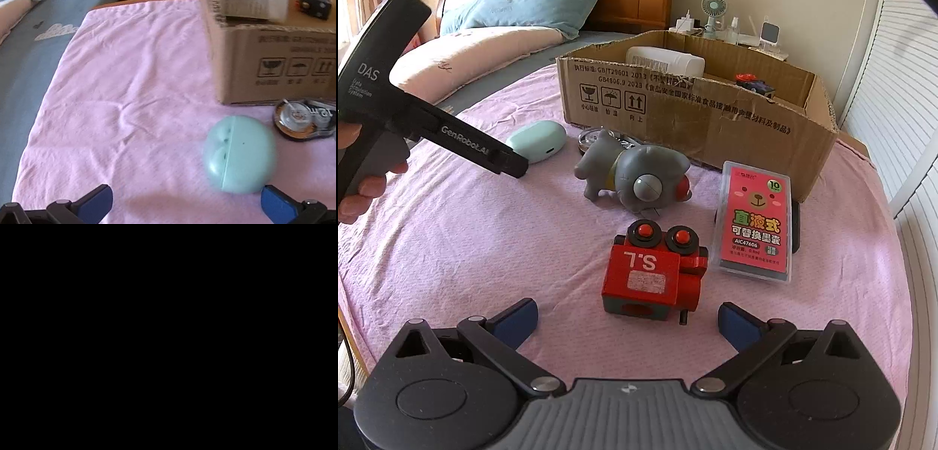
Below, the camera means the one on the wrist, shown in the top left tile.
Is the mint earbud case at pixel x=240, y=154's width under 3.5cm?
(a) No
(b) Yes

a

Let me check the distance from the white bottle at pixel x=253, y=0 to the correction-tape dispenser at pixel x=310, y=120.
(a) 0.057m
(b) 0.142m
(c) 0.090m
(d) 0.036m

b

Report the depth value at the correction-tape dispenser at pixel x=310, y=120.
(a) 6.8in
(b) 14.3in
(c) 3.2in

a

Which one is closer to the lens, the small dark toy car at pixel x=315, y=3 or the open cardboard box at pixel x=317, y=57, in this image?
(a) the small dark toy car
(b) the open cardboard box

b

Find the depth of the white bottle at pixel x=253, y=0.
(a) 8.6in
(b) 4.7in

a

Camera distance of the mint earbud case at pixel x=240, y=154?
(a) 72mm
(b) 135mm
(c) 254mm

b

